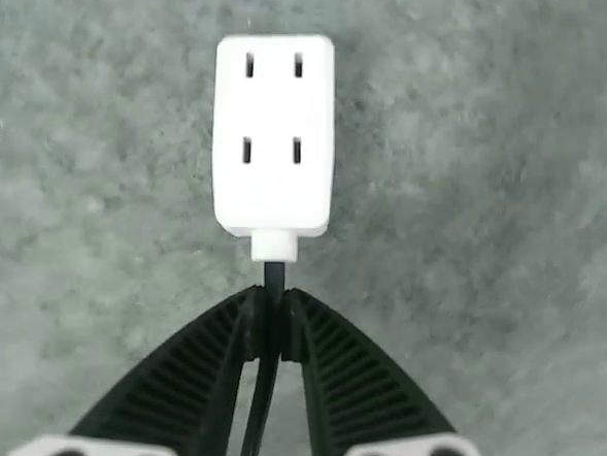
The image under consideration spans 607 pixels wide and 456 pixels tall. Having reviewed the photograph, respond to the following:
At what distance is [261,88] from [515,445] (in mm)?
165

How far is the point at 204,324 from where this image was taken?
10.8cm

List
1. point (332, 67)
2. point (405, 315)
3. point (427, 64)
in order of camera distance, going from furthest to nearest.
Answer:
1. point (405, 315)
2. point (427, 64)
3. point (332, 67)

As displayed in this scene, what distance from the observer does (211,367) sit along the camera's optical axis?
0.097 meters

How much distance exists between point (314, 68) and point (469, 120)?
0.193 feet

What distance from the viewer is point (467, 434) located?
17.6cm

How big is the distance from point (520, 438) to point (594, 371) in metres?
0.038

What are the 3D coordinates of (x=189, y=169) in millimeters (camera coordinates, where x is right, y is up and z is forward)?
(-33, 17, 135)

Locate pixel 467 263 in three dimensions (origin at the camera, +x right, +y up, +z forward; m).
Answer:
(0.055, -0.012, 0.157)

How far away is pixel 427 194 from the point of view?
14.8 cm

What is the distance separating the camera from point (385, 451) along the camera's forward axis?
0.074 m

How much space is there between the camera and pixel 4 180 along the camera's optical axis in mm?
129

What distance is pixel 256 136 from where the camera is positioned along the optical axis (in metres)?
0.111

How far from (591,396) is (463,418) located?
0.053 meters

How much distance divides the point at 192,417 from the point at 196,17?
100 mm

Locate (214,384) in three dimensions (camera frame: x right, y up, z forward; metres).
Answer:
(-0.018, -0.031, 0.093)

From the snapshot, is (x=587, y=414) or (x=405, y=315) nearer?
(x=405, y=315)

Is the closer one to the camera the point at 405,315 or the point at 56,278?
the point at 56,278

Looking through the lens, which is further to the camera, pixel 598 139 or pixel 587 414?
pixel 587 414

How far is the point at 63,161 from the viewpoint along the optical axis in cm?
13.0

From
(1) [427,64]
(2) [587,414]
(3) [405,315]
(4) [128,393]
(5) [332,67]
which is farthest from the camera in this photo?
(2) [587,414]

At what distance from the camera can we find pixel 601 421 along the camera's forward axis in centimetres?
18.4

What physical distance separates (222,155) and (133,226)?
4.4 centimetres
